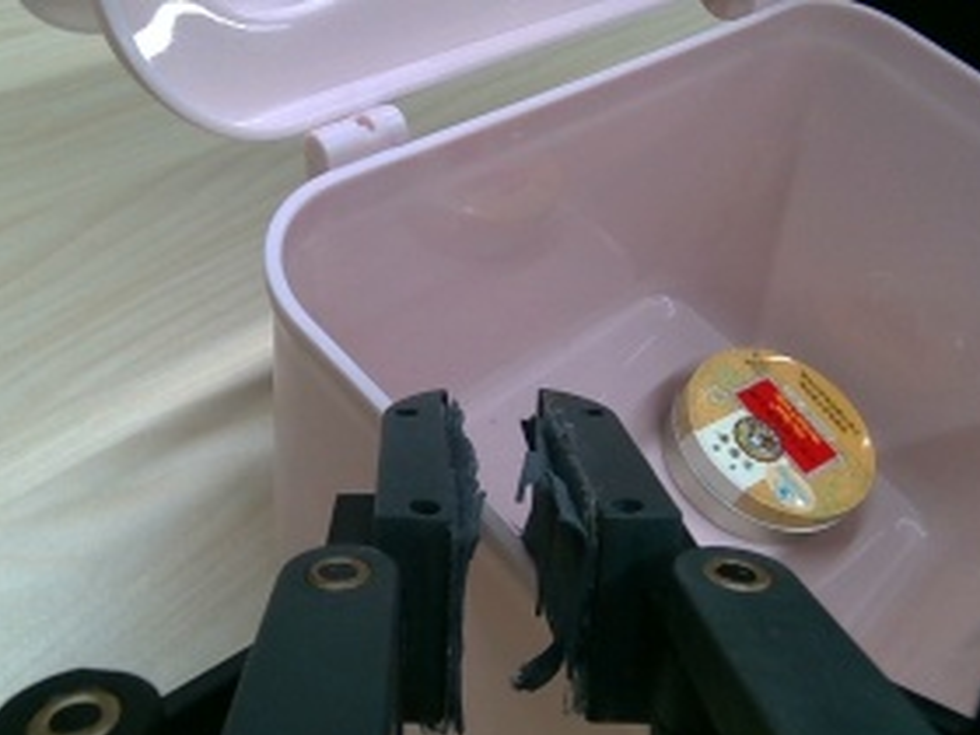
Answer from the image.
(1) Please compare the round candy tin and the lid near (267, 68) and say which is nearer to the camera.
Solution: lid
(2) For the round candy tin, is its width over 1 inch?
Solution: yep
